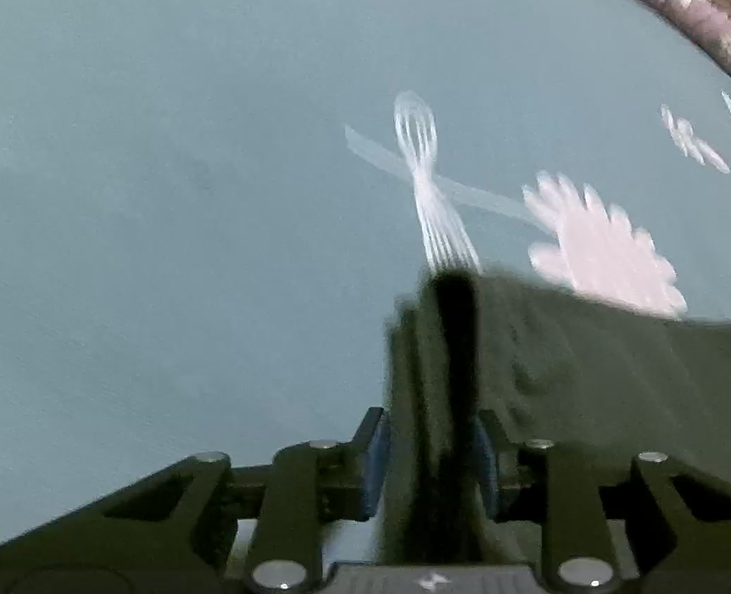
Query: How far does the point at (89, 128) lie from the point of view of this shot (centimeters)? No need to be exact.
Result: Approximately 21 centimeters
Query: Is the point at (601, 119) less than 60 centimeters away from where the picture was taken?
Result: Yes
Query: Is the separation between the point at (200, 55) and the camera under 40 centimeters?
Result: Yes
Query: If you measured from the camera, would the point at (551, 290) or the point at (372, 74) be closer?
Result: The point at (551, 290)
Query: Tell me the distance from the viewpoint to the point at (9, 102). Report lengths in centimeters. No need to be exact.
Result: Approximately 20 centimeters
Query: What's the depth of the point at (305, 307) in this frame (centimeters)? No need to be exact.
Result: Approximately 21 centimeters
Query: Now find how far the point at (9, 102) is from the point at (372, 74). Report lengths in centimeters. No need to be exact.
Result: Approximately 22 centimeters
